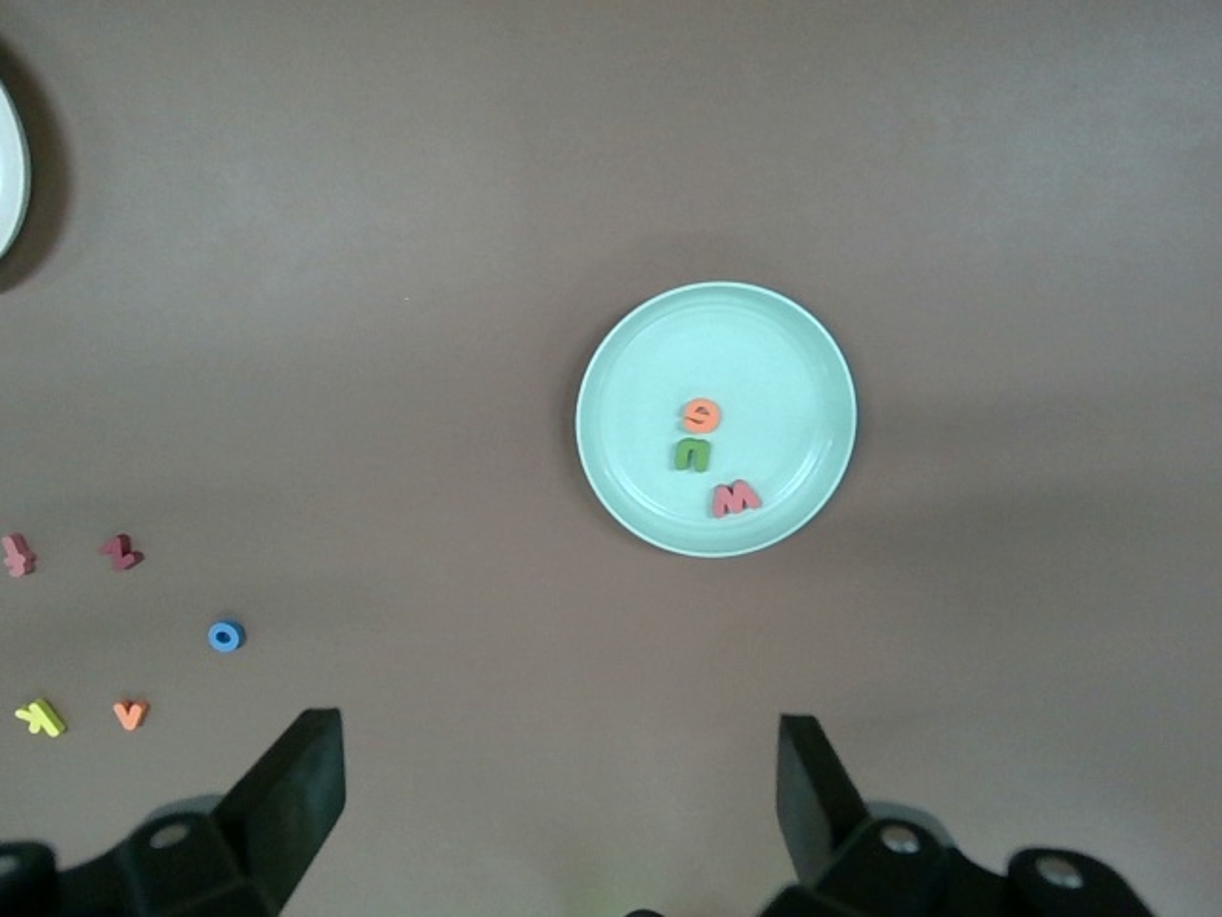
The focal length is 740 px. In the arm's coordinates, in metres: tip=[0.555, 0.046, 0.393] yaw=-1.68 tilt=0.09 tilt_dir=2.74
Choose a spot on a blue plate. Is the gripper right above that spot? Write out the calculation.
Blue plate: at (736, 344)
Spot straight below the gripper: (610, 435)
Error right in the picture ~ 0.092 m
Error up in the picture ~ 0.064 m
Picture right, in the arm's axes = (cos(yaw), sin(yaw)) = (cos(-1.68), sin(-1.68)) = (-0.109, -0.994)
Picture up, in the arm's axes = (-sin(yaw), cos(yaw)) = (0.994, -0.109)
Move = error right * picture right + error up * picture up = 0.092 * (-0.109, -0.994) + 0.064 * (0.994, -0.109) = (0.054, -0.098) m
Goal = tip + move = (0.555, 0.046) + (0.054, -0.098) = (0.609, -0.052) m
Distance to move = sqrt(0.054**2 + (-0.098)**2) = 0.112 m
Lined up (within 0.02 m)? 0.112 >= 0.02, so no
